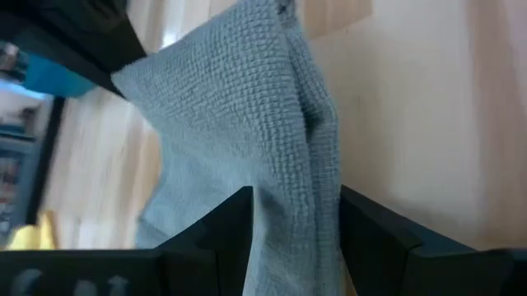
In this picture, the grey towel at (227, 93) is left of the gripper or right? left
